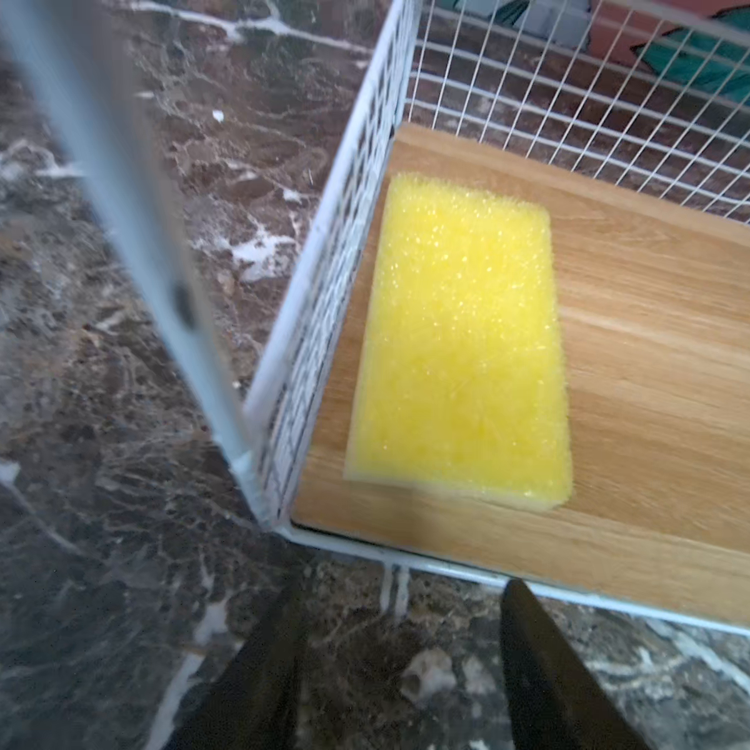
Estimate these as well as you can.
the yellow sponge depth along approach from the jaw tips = 7.1 cm
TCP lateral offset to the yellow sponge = 2.0 cm to the right
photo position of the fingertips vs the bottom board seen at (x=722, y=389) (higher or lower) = lower
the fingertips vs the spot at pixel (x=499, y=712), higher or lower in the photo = higher
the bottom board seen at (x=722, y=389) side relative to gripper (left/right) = right
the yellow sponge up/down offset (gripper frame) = 3.0 cm up
